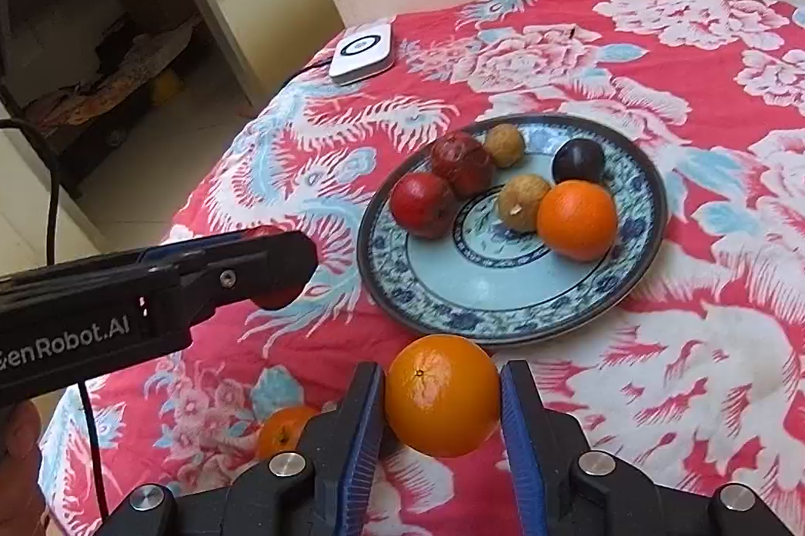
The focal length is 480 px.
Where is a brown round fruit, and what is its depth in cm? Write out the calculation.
Pixel: (519, 199)
Opposite edges: (510, 228), (531, 174)
Size in the image = √((531 - 510)² + (228 - 174)²) = 58 px
True size ≈ 2.6 cm
Depth = focal length × true size / size in the image = 480 × 2.6 / 58 = 21.5 cm
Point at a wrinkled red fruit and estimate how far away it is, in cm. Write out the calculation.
Pixel: (420, 203)
Opposite edges: (392, 189), (451, 218)
Size in the image = √((451 - 392)² + (218 - 189)²) = 66 px
True size ≈ 3.1 cm
Depth = focal length × true size / size in the image = 480 × 3.1 / 66 = 22.5 cm
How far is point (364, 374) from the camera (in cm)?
11.1
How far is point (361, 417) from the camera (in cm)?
9.5
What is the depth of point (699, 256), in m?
0.185
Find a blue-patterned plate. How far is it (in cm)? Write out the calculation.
Pixel: (489, 282)
Opposite edges: (357, 252), (666, 208)
Size in the image = √((666 - 357)² + (252 - 208)²) = 312 px
True size ≈ 14.6 cm
Depth = focal length × true size / size in the image = 480 × 14.6 / 312 = 22.5 cm
